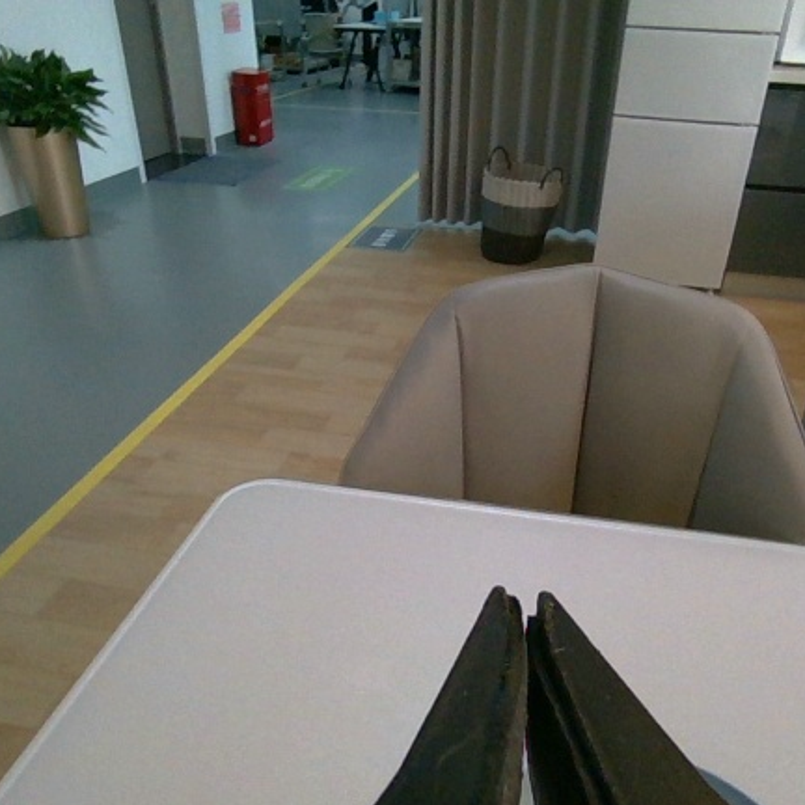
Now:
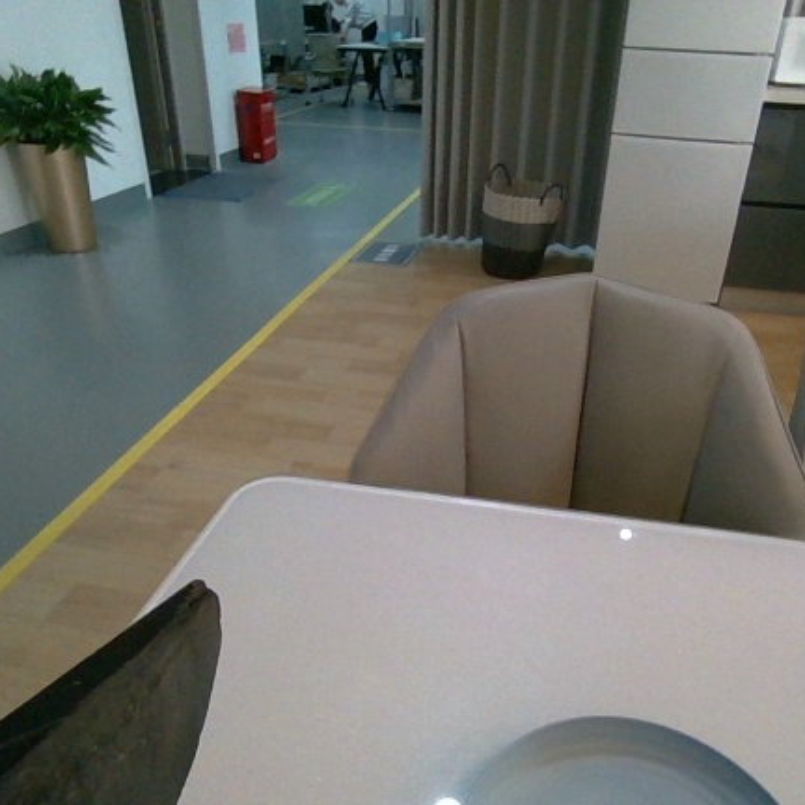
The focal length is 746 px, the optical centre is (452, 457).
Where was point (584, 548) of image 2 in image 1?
[588, 555]
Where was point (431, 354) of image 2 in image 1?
[427, 350]
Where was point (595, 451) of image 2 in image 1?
[599, 450]
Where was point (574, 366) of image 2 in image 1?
[578, 361]
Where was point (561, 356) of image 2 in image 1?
[564, 351]
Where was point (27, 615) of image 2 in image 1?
[18, 611]
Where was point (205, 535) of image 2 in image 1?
[191, 542]
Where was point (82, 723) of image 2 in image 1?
on the gripper
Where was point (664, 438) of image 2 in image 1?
[671, 437]
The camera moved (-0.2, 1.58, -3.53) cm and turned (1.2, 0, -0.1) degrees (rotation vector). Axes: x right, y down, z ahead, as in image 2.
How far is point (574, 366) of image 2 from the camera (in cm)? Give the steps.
Same point in image 1: (578, 361)
Lens distortion: small
Corrected for the turn = (578, 361) rotated by (-1.2, 0, 0.1) degrees = (578, 377)
Disparity in y = 377 - 366 = 11 px
Pixels from centre = 377 - 457 = -80 px
Depth = (focal length · move down - pixels from centre · move ahead) / disparity = (746 · 1.58 - (-80) · (-3.53)) / 11 = (1178.68 - 282.4) / 11 = 896.28 / 11 = 81.5 cm
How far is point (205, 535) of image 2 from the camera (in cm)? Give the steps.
Same point in image 1: (191, 542)
Lens distortion: small
Corrected for the turn = (191, 542) rotated by (-1.2, 0, 0.1) degrees = (190, 557)
Disparity in y = 557 - 535 = 22 px
Pixels from centre = 557 - 457 = 100 px
Depth = (focal length · move down - pixels from centre · move ahead) / disparity = (746 · 1.58 - 100 · (-3.53)) / 22 = (1178.68 - (-353)) / 22 = 1531.68 / 22 = 69.6 cm
